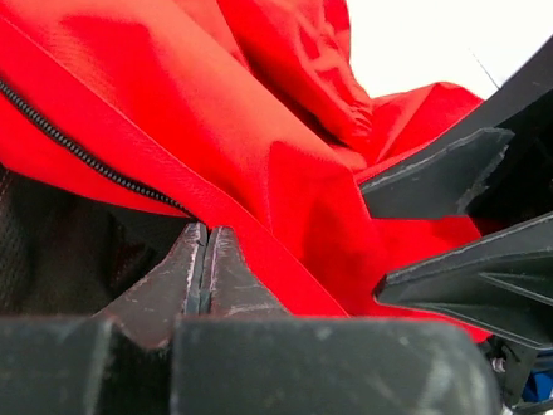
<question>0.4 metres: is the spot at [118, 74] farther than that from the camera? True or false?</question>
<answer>false</answer>
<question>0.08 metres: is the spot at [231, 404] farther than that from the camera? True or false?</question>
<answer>false</answer>
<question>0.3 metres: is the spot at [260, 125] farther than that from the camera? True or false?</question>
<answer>false</answer>
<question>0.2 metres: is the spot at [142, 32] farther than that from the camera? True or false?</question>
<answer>false</answer>
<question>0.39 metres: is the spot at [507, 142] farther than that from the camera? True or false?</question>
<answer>false</answer>
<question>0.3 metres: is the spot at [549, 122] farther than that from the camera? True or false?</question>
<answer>false</answer>
